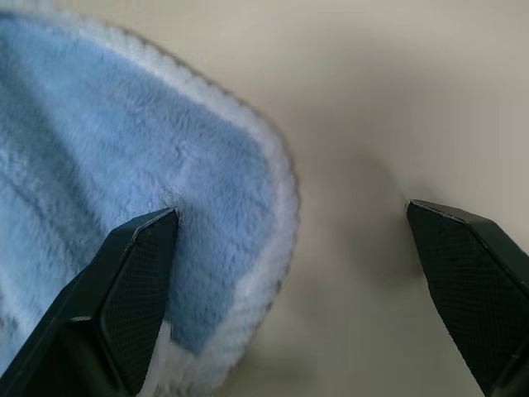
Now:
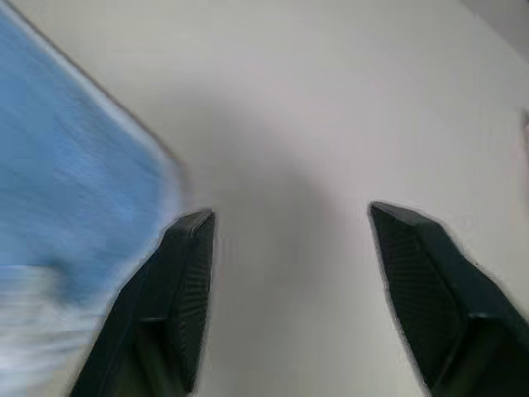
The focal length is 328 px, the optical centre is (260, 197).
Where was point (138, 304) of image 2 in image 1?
on the gripper
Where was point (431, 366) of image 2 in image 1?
on the gripper
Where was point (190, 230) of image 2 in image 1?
on the gripper
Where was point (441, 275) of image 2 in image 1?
on the gripper
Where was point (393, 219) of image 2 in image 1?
on the gripper
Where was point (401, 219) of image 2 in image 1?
on the gripper
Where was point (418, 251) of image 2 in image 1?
on the gripper
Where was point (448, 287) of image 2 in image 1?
on the gripper
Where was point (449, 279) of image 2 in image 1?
on the gripper
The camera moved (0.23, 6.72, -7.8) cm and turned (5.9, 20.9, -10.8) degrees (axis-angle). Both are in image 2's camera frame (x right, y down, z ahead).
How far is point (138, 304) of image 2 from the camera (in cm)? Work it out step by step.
Same point in image 1: it moves with the camera, so can't triangulate
Estimated depth: about 6.1 cm
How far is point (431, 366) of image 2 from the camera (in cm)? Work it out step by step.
Same point in image 1: it moves with the camera, so can't triangulate
Estimated depth: about 6.7 cm
